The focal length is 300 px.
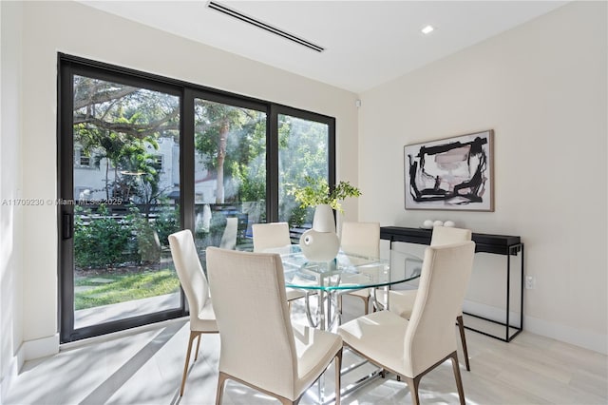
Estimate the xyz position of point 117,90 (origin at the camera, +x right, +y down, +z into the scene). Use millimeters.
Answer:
(-1687, -1009, 2674)

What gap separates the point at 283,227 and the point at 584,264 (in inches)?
102

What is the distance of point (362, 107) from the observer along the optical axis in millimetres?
4402

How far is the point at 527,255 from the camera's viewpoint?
2.74 m

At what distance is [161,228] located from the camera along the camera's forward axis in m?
2.90

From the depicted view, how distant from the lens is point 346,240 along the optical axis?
3.03 meters

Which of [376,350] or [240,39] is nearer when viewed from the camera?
[376,350]

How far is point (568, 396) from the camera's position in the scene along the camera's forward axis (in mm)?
1783

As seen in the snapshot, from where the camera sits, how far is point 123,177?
2.71 metres

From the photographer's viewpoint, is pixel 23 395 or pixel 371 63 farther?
pixel 371 63

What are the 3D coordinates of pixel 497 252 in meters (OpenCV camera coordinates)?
(1.71, 0.44, 2.62)

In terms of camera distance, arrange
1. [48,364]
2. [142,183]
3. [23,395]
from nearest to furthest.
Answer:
[23,395]
[48,364]
[142,183]

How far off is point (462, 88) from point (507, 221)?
1488mm

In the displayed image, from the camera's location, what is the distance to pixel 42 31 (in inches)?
88.7

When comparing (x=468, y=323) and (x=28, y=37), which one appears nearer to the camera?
(x=28, y=37)

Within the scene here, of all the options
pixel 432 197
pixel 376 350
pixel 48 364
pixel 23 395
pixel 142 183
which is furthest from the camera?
pixel 432 197

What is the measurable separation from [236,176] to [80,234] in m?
1.51

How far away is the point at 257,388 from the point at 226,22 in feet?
9.36

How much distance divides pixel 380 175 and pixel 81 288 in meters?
3.54

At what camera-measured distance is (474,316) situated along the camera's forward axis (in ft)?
10.2

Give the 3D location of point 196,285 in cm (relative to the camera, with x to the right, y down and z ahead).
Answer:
(-70, 54, 192)

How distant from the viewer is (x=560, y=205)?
254 cm

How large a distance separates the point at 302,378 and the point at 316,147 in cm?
323
